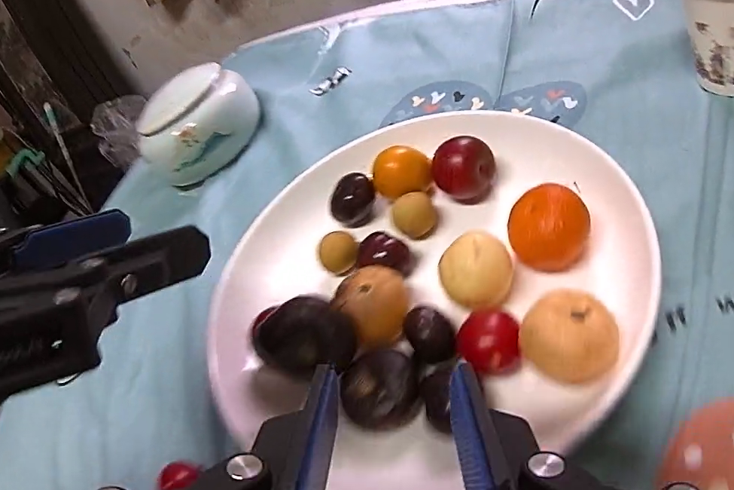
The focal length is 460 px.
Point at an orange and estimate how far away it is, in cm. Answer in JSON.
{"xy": [550, 220], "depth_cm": 21.5}
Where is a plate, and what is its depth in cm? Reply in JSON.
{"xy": [403, 472], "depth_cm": 19.5}
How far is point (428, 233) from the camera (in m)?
0.284
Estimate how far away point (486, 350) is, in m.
0.196
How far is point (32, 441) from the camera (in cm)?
30.5
